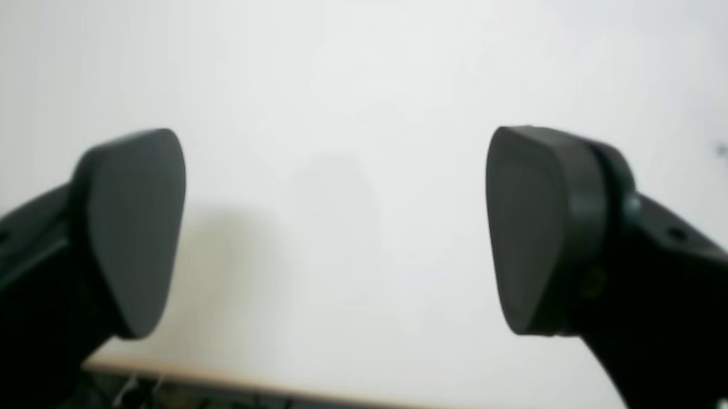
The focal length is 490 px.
Query: Locate the bare white desk with one point.
Result: (339, 41)
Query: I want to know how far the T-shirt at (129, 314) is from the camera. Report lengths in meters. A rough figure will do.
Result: not visible
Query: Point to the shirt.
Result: can't see any shirt
